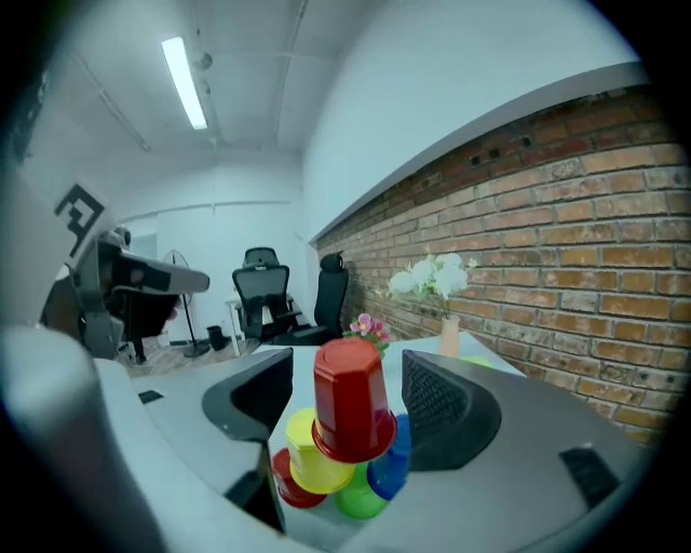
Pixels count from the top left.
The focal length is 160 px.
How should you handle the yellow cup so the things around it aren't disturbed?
Leave it still until whatever is above it has been moved away, then grip it gently by its sides.
What's the z-distance of pixel (236, 201) from the camera, in metres? Answer in a sentence.
The camera is 2.17m from pixel (236, 201).
How much is the distance from pixel (236, 201) to the upturned red cup seen at (351, 402), in metres? Tell me briefly.
Around 2.96m, point to point.
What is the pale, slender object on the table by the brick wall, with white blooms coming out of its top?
A flower vase
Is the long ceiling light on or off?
The long ceiling light is on.
Out of the upturned red cup seen at (351, 402) and pixel (259, 194), which is closer in? Answer in a sentence.
The upturned red cup seen at (351, 402) is closest.
